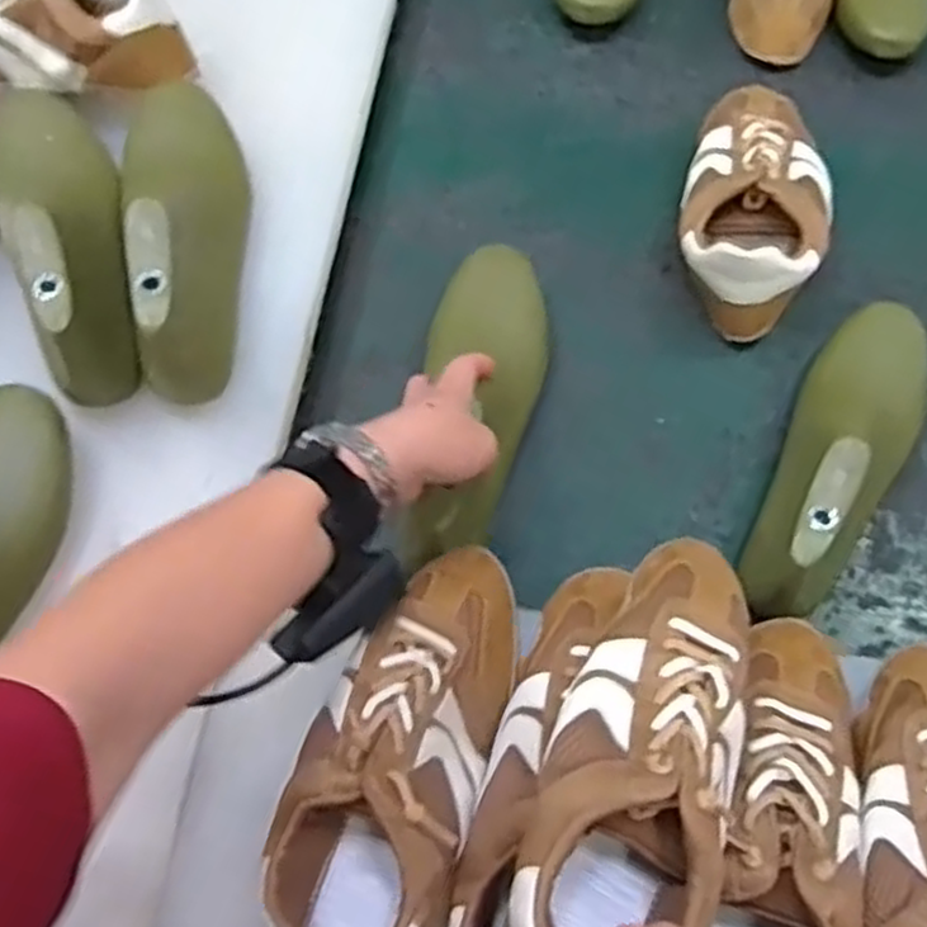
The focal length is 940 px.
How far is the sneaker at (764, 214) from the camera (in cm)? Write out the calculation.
Edge pixels: (751, 85), (751, 343)
Physical span across the line of sight ≈ 19.2 cm
Span in the image = 343 - 85 = 258 px
Distance = focal length * physical span / span in the image = 940 * 19.2 / 258 = 70.0 cm
